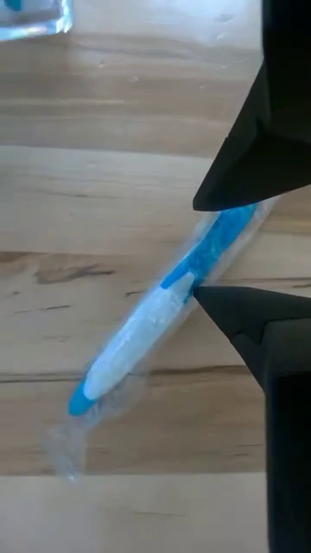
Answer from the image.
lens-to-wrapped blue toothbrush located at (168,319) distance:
10.7 cm
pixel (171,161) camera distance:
11.6 cm
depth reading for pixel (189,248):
11.5 cm
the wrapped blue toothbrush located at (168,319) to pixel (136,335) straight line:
1.4 cm
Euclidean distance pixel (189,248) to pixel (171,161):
3.7 cm
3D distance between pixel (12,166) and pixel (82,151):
2.9 cm
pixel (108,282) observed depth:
11.2 cm
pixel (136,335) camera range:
10.5 cm
